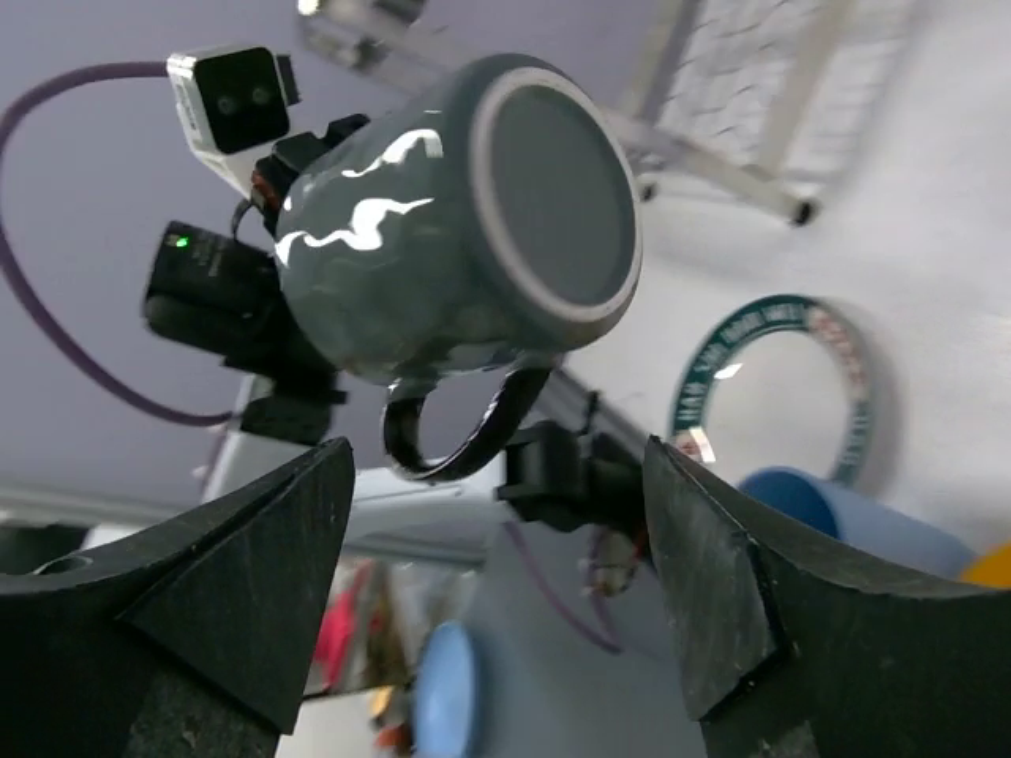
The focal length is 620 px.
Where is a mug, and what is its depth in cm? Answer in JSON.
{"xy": [462, 237], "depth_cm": 14.3}
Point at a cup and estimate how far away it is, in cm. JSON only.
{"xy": [819, 504], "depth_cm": 32.1}
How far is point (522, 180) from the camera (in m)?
0.152
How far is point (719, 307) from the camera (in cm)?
57.9
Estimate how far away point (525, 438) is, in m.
0.553
